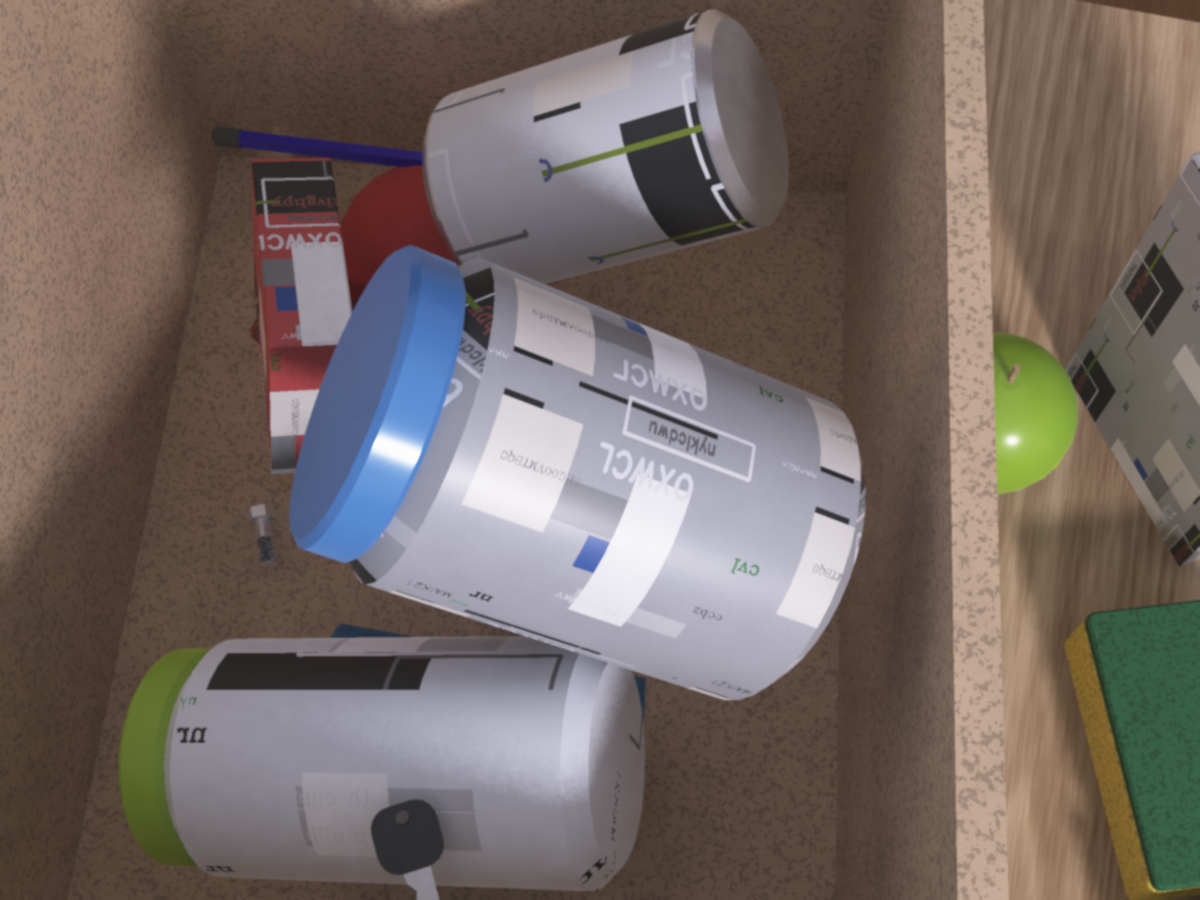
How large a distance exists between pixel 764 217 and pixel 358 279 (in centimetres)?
16.6

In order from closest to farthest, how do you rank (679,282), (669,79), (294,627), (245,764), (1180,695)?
1. (245,764)
2. (669,79)
3. (1180,695)
4. (294,627)
5. (679,282)

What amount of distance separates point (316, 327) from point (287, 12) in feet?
0.54

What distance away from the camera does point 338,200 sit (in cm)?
69.2

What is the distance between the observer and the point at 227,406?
0.65m

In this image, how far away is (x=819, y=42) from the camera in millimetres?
601

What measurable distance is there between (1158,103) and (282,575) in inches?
17.31

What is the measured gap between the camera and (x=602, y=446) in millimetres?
383

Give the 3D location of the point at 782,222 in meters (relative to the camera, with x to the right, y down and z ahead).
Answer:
(0.079, -0.099, 0.687)

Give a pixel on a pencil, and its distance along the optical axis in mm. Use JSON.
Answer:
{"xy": [315, 147], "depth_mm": 623}

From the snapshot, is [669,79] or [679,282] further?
[679,282]

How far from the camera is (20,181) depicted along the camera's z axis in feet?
1.60

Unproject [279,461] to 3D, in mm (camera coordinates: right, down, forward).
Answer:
(-112, 4, 551)

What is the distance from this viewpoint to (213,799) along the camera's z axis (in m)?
0.45

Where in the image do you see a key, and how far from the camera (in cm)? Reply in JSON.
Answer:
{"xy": [409, 844], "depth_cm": 42.6}

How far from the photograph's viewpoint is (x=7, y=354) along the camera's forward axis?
48.8 cm

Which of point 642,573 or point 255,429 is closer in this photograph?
point 642,573

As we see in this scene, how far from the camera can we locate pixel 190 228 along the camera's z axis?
0.67 metres

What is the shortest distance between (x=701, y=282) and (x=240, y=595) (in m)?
0.23
